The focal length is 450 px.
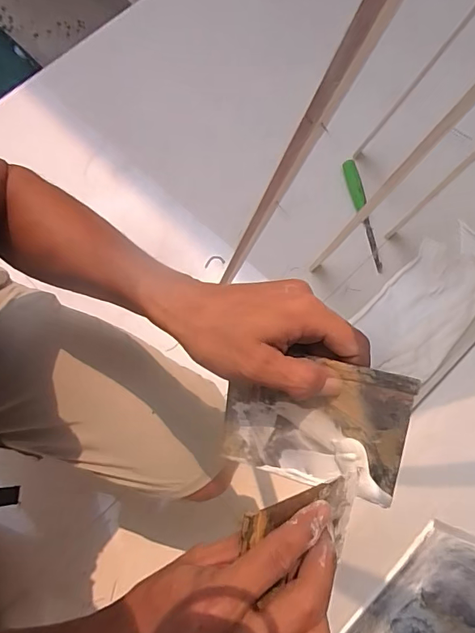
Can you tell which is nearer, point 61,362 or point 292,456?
point 292,456

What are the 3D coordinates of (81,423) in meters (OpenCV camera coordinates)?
(-0.158, 0.108, 0.456)

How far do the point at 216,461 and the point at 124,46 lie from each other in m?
1.08

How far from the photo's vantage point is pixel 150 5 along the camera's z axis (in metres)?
1.07

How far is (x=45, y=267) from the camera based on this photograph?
0.35 meters

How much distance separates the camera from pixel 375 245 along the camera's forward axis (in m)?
0.82

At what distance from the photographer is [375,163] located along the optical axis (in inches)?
34.88

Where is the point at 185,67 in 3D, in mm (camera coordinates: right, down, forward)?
(-129, -611, 1108)

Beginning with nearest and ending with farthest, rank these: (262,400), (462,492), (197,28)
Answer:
(262,400)
(462,492)
(197,28)

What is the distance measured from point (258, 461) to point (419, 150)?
31.1cm

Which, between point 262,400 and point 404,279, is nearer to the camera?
point 262,400

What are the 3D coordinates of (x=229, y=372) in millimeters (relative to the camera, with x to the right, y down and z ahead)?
(-5, 33, 270)

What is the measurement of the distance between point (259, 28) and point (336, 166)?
0.45 m

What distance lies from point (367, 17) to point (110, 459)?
42.4 cm

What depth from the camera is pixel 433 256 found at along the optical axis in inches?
31.94

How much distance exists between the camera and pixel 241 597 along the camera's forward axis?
228 mm

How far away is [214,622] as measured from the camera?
220mm

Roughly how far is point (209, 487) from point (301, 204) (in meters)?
0.66

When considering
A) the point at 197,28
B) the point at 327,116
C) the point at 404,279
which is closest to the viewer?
the point at 327,116

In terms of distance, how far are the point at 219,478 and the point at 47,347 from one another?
0.23m

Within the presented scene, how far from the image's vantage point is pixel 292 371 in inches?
10.23

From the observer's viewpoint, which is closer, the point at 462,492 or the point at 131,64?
the point at 462,492

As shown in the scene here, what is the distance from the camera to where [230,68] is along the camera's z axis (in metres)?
1.09
